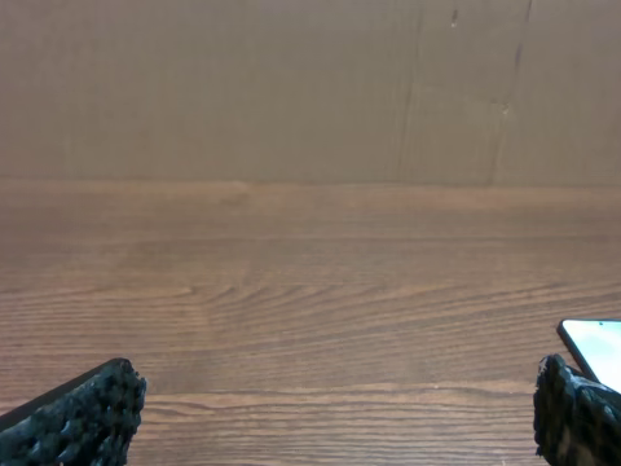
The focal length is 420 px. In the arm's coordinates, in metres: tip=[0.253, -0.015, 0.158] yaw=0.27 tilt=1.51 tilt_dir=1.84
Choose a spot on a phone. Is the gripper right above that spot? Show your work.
Phone: pixel (620, 355)
Going straight down, the gripper lands: below the image
Gap right in the image ≈ 0.235 m
Gap up in the image ≈ 0.180 m
Image right, in the arm's axes = (cos(yaw), sin(yaw)) = (cos(0.27), sin(0.27)) = (0.964, 0.267)
Image up, in the arm's axes = (-sin(yaw), cos(yaw)) = (-0.267, 0.964)
Move = gap right × image right + gap up × image up = 0.235 × (0.964, 0.267) + 0.180 × (-0.267, 0.964) = (0.178, 0.236) m
New position = tip + move = (0.253, -0.015) + (0.178, 0.236) = (0.431, 0.221) m
Length of the move = √(0.178² + 0.236²) = 0.296 m
Lined up (within 0.02 m)? 0.296 ≥ 0.02, so no
